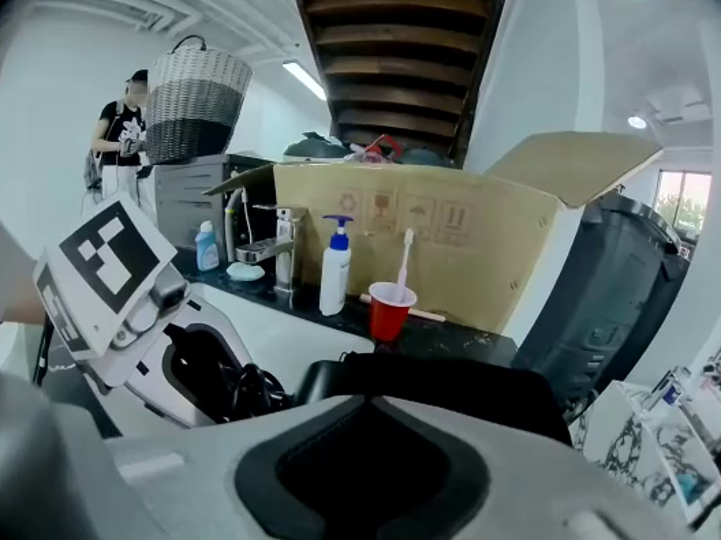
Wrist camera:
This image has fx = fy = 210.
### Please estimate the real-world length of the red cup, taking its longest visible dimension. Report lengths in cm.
About 9.4 centimeters, I think.

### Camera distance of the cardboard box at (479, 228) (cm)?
About 30.2 centimeters.

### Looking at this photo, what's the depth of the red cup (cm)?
The depth is 30.6 centimeters.

